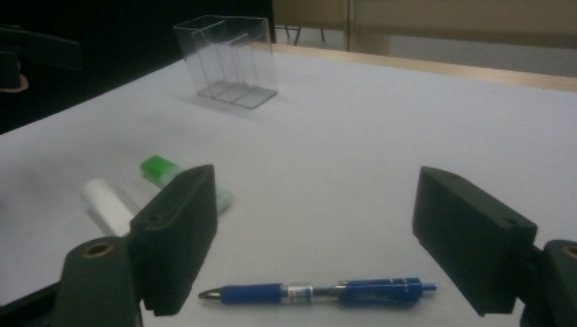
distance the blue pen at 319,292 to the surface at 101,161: 30.1 cm
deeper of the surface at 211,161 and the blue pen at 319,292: the surface at 211,161
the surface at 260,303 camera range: 19.0 cm
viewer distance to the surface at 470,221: 7.1 cm
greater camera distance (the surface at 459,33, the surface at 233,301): the surface at 459,33
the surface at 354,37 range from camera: 182.6 cm
